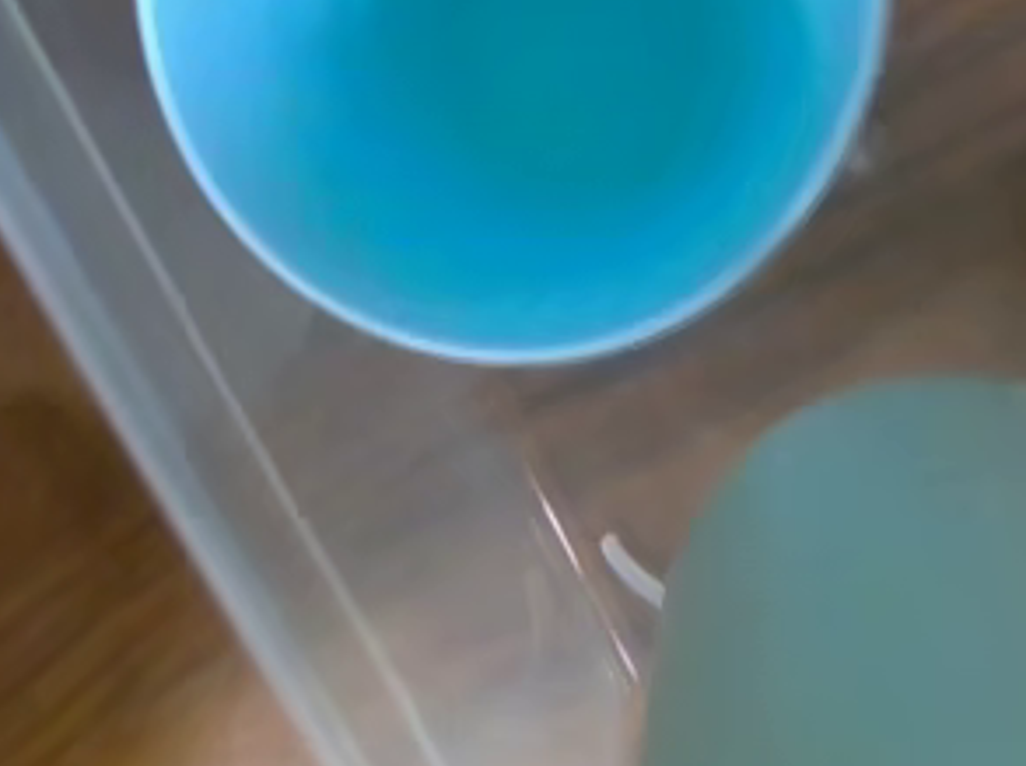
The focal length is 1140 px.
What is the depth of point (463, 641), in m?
0.235
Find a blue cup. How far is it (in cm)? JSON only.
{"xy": [513, 54], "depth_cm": 19.5}
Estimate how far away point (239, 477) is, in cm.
22.6
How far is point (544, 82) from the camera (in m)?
0.196
